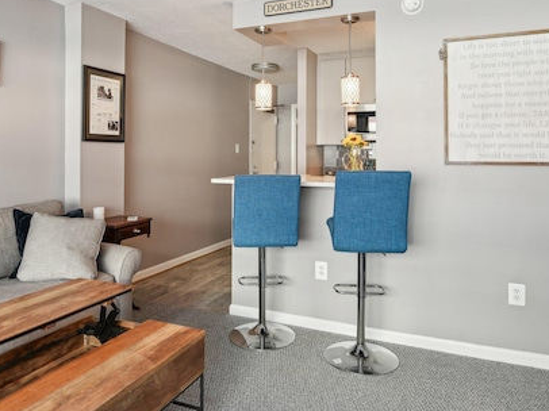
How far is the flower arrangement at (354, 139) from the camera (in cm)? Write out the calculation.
Opposite edges: (341, 142), (368, 142)
Real size ~ 21.4 cm
Apparent size = 368 - 341 = 27 px
Focal length ~ 430 px
Distance from the camera = focal length * real size / apparent size = 430 * 21.4 / 27 = 340.8 cm
